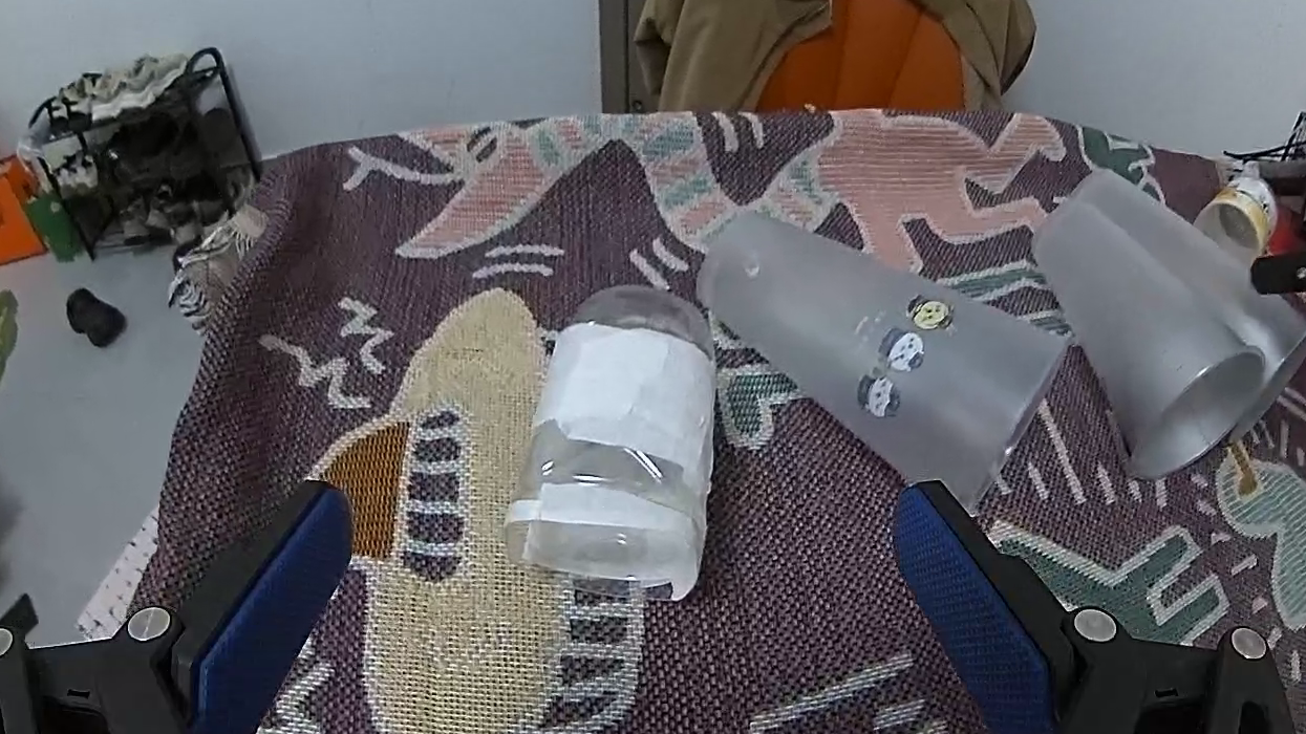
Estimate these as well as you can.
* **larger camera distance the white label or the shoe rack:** The shoe rack
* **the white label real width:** 58 millimeters
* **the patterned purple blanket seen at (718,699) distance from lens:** 186 millimeters
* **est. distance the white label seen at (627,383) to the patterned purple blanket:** 114 millimeters
